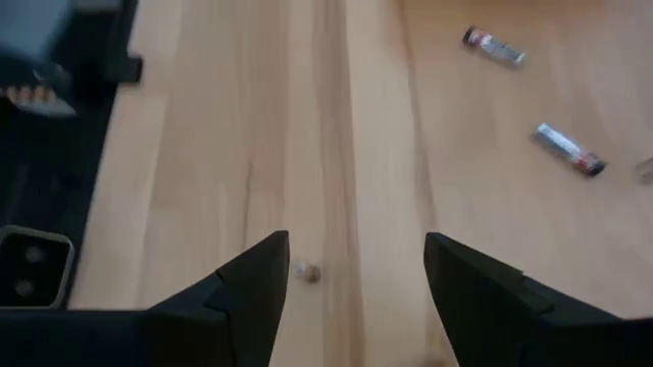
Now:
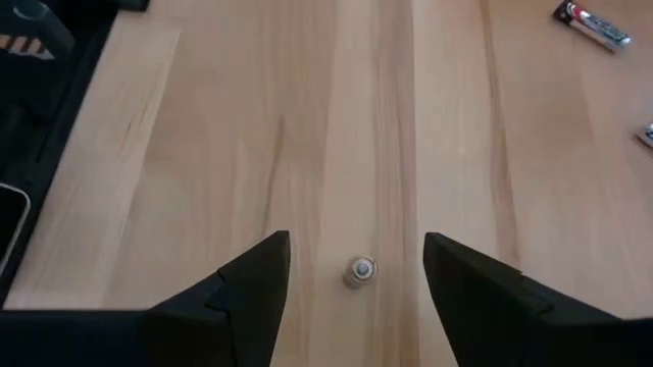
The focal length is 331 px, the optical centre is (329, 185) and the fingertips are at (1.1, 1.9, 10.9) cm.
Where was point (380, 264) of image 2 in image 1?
[330, 267]
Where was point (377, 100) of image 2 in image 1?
[323, 136]
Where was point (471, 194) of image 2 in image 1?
[400, 201]
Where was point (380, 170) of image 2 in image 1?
[328, 192]
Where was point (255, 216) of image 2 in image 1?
[235, 240]
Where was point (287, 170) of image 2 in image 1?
[257, 202]
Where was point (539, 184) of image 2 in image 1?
[454, 186]
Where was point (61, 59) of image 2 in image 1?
[80, 116]
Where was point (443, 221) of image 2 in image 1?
[379, 226]
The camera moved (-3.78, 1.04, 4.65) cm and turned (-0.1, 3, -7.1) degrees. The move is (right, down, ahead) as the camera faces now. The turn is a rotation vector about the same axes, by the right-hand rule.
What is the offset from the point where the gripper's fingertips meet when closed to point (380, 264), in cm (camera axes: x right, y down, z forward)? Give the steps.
Match in image 1: (330, 267)
Lens distortion: small
Without the rotation = (330, 267) rotated by (0.1, -3, 7.1) degrees = (303, 265)
Shift in x = 303 − 380 = -77 px
Pixels from centre = 303 − 329 = -26 px
Depth = (focal length × move right − pixels from centre × move ahead) / shift = (331 × (-3.78) − (-26) × 4.65) / (-77) = (-1251.18 − (-120.9)) / (-77) = -1130.28 / (-77) = 14.7 cm
Right of the camera = (x − centre x) × depth / focal length = (380 − 329) × 14.7 / 331 = 2.3 cm
Down from the camera = (y − centre y) × depth / focal length = (264 − 185) × 14.7 / 331 = 3.5 cm
Offset = (right, down, depth) − fingertips = (2.3, 3.5, 14.7) − (1.1, 1.9, 10.9) = (1.2, 1.6, 3.8) cm
Would the fingertips close on that exact spot? no
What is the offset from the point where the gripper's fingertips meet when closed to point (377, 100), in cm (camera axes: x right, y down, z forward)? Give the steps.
Match in image 1: (323, 136)
Lens distortion: small
Without the rotation = (323, 136) rotated by (0.1, -3, 7.1) degrees = (312, 134)
Shift in x = 312 − 377 = -65 px
Pixels from centre = 312 − 329 = -17 px
Depth = (focal length × move right − pixels from centre × move ahead) / shift = (331 × (-3.78) − (-17) × 4.65) / (-65) = (-1251.18 − (-79.05)) / (-65) = -1172.13 / (-65) = 18.0 cm
Right of the camera = (x − centre x) × depth / focal length = (377 − 329) × 18.0 / 331 = 2.6 cm
Down from the camera = (y − centre y) × depth / focal length = (100 − 185) × 18.0 / 331 = -4.6 cm
Offset = (right, down, depth) − fingertips = (2.6, -4.6, 18.0) − (1.1, 1.9, 10.9) = (1.5, -6.5, 7.1) cm
Would the fingertips close on that exact spot? no
